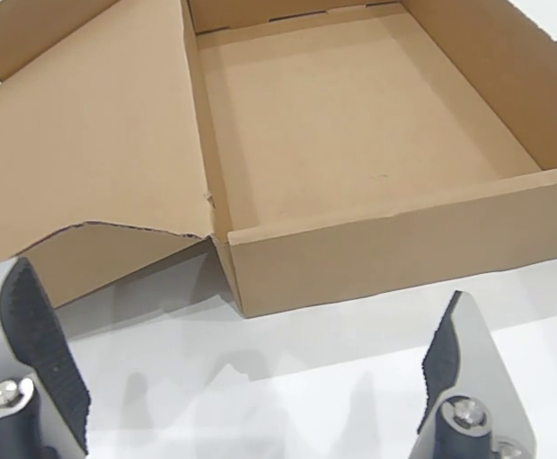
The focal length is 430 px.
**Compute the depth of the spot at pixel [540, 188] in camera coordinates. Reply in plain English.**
Somewhere near 20.3 centimetres.

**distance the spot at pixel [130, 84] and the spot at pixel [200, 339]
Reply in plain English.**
Roughly 17.5 centimetres in a straight line.

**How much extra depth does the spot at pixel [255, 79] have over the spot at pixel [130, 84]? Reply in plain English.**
My estimate is 9.0 centimetres.

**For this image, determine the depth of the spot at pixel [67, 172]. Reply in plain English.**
About 26.0 centimetres from the camera.

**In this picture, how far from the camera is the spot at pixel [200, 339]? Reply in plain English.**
About 23.4 centimetres.

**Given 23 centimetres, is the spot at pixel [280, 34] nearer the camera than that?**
No.

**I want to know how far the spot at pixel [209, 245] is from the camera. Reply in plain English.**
Roughly 27.3 centimetres.

